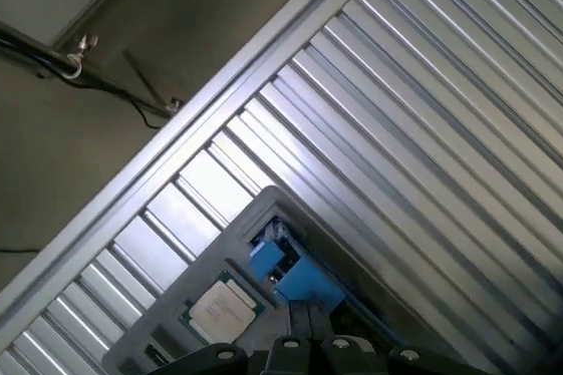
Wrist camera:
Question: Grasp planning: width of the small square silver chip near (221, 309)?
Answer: 5 centimetres

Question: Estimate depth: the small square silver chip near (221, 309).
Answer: 31 centimetres

